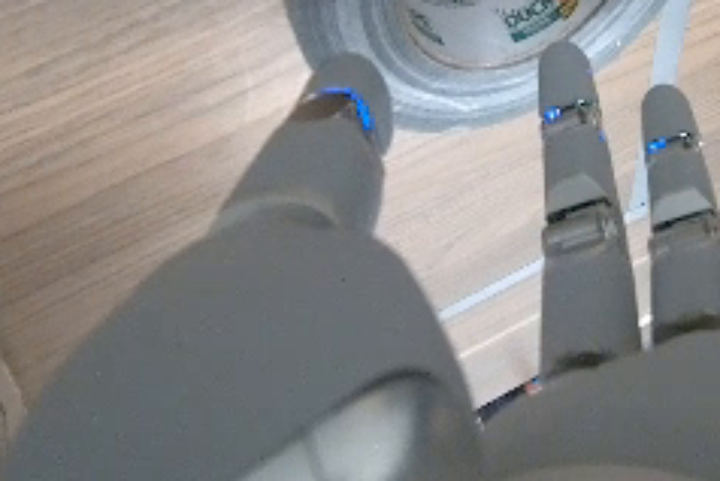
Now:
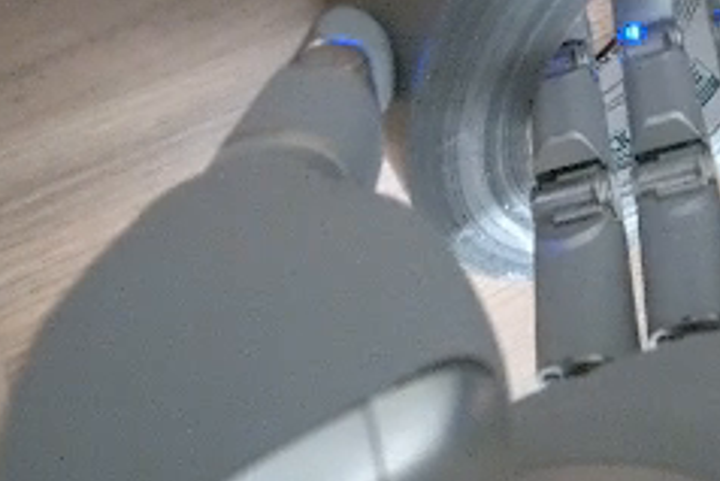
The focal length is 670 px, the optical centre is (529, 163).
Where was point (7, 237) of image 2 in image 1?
out of view
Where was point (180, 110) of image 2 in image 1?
out of view
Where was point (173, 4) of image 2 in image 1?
out of view
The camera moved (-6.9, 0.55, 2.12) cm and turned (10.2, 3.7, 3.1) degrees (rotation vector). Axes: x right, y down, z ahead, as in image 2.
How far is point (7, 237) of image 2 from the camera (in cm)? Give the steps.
Same point in image 1: out of view, so can't triangulate
Depth ≈ 15.6 cm
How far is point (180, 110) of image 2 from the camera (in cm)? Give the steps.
Same point in image 1: out of view, so can't triangulate
Depth ≈ 16.0 cm
